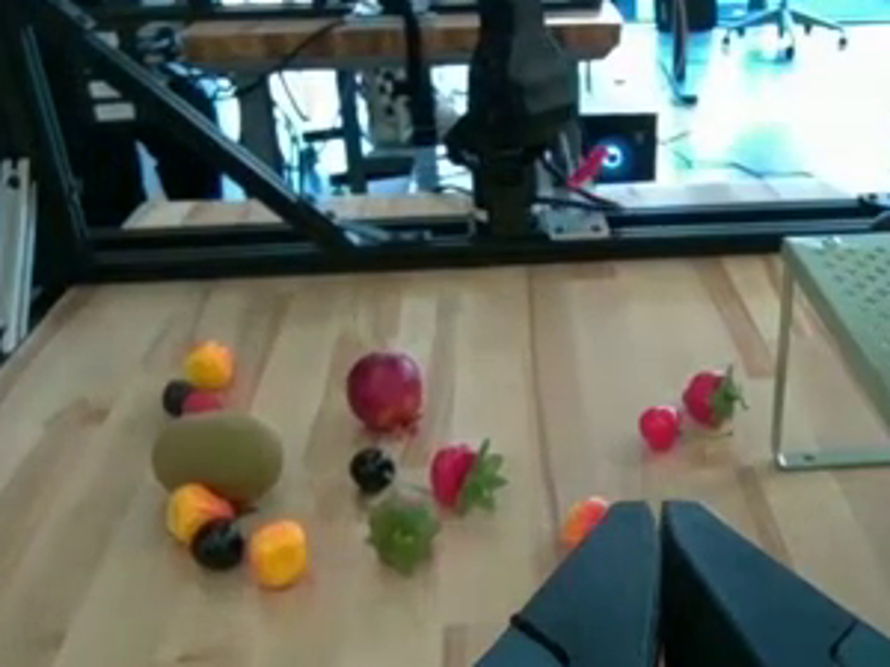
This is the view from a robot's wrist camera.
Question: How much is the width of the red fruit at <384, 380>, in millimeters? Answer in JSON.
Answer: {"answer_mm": 45}

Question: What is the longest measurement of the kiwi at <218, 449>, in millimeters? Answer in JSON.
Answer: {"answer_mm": 66}

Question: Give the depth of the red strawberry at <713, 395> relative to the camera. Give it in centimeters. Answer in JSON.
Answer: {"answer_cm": 59.1}

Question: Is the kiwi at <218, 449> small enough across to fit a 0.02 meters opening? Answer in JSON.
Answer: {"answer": false}

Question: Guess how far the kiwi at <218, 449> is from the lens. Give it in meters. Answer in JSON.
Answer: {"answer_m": 0.514}

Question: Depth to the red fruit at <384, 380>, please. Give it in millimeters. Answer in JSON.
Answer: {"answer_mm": 582}

